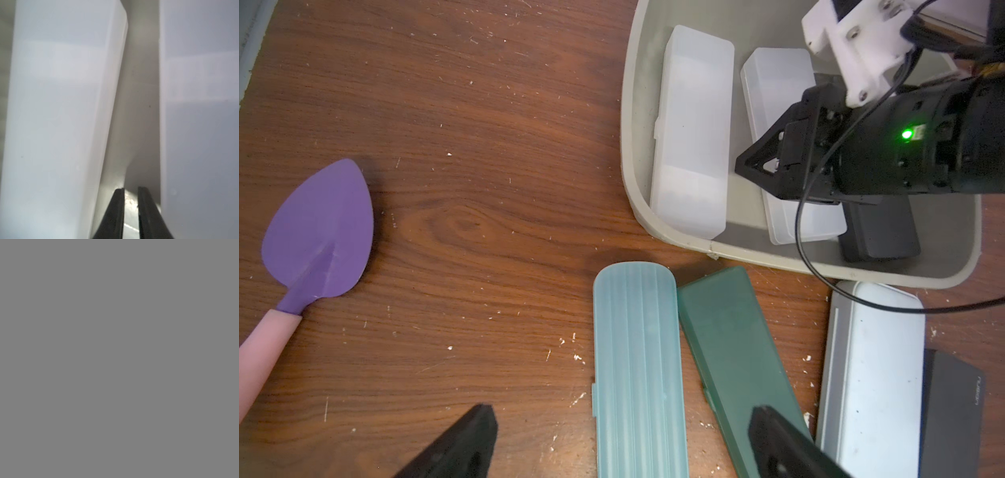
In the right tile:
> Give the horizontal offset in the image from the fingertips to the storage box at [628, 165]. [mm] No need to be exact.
5 right
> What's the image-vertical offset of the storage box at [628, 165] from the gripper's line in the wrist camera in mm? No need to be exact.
50 up
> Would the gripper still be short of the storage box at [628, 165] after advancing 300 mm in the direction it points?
Nope
